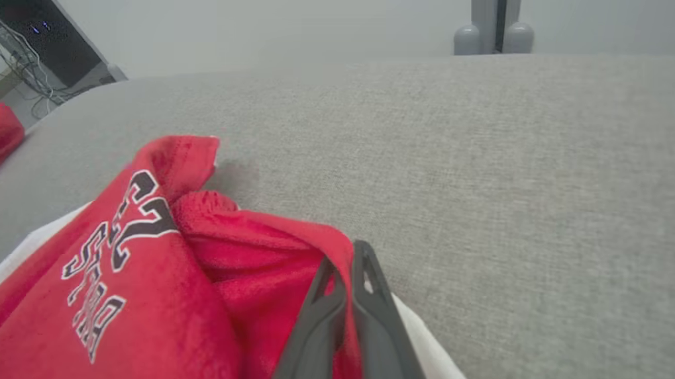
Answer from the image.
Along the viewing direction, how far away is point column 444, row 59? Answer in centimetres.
approx. 24.6 centimetres
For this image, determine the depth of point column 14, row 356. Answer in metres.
approx. 0.124 metres
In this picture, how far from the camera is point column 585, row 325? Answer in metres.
approx. 0.098 metres
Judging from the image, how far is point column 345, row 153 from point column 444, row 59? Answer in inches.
approx. 4.7 inches
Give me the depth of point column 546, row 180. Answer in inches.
approx. 5.5 inches
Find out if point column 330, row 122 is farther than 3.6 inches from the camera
yes
